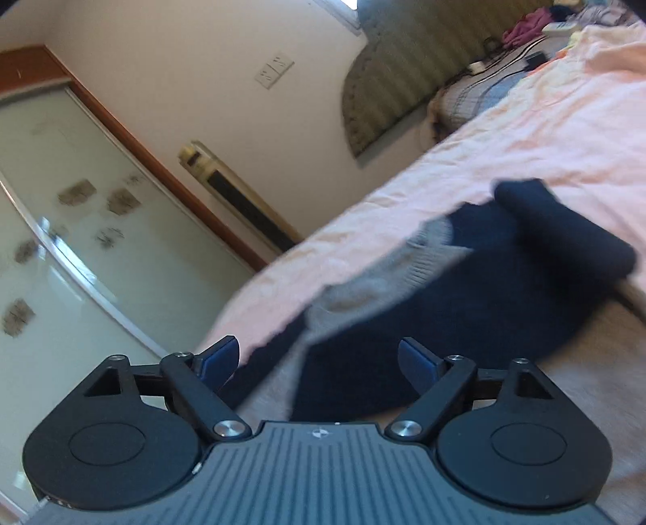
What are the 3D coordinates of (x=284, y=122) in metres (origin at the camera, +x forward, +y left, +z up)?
(1.159, 0.146, 0.623)

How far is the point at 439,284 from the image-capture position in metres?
0.22

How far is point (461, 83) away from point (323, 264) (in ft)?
2.70

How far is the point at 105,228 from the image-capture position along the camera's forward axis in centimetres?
96.6

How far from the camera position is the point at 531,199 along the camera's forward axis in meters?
0.19

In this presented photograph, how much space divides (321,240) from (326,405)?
0.41 meters

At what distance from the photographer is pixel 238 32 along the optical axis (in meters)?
0.97

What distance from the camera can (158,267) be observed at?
109.7cm

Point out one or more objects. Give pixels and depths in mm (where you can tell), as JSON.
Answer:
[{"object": "glass sliding door", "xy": [61, 222]}, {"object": "folded navy sleeve", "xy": [465, 307], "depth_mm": 183}]

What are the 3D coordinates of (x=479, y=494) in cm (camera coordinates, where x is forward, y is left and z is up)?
(3.5, -2.7, -3.8)

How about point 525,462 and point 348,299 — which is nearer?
point 525,462

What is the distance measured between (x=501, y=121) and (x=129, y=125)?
1.65m

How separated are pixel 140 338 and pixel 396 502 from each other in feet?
3.36

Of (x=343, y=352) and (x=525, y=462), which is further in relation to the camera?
(x=343, y=352)

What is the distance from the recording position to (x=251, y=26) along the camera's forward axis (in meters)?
0.95

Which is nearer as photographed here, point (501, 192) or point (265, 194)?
point (501, 192)

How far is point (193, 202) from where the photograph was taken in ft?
4.59

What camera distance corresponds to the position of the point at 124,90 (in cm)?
112.6
